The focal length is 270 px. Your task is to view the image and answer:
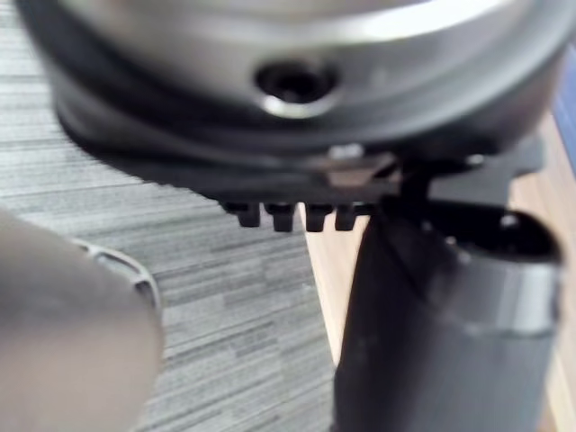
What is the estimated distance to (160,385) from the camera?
497 mm

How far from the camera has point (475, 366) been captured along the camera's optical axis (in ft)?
0.137

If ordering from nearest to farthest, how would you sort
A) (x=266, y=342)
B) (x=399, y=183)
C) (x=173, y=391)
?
(x=399, y=183) → (x=173, y=391) → (x=266, y=342)

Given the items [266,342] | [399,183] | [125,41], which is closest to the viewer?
[125,41]

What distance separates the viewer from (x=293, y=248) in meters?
0.634

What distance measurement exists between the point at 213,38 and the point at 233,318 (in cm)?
57.1

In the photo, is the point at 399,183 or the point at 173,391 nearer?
the point at 399,183

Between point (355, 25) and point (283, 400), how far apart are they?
66.2 cm

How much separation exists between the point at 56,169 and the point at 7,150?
81 millimetres

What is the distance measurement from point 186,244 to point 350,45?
55.9 cm

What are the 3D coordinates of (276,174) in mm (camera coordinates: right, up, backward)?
(-5, 12, -56)

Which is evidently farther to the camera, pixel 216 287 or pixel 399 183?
pixel 216 287

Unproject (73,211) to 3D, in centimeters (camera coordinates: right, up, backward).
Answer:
(-40.8, 4.2, -48.2)

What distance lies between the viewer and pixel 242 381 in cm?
55.1

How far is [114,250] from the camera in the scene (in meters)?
0.498

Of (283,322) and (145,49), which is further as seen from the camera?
(283,322)

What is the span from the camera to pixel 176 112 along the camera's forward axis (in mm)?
45

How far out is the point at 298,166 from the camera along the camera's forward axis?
2.06 inches

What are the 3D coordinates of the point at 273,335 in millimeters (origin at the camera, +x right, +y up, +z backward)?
(-59, -220, -587)

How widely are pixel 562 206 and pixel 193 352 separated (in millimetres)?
584

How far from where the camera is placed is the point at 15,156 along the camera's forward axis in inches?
18.19

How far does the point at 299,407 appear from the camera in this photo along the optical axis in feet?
1.926

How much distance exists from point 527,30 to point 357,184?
38mm
